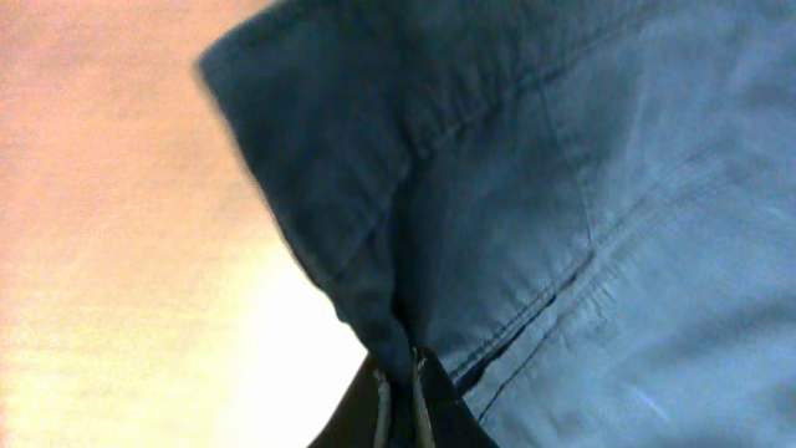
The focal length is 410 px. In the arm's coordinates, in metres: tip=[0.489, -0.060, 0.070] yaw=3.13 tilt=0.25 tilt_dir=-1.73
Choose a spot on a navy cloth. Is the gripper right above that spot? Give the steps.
Navy cloth: pixel (474, 111)
Where the gripper would land: (392, 265)
Error right in the image: about 0.032 m
Error up in the image: about 0.063 m
Image right, in the arm's axes = (cos(yaw), sin(yaw)) = (cos(3.13), sin(3.13)) = (-1.000, 0.012)
Image up, in the arm's axes = (-sin(yaw), cos(yaw)) = (-0.012, -1.000)
Move = error right * image right + error up * image up = 0.032 * (-1.000, 0.012) + 0.063 * (-0.012, -1.000) = (-0.033, -0.063) m
New position = tip + move = (0.489, -0.060) + (-0.033, -0.063) = (0.456, -0.123) m
Distance to move = sqrt((-0.033)^2 + (-0.063)^2) = 0.071 m
Lined up (within 0.02 m)? 0.071 >= 0.02, so no
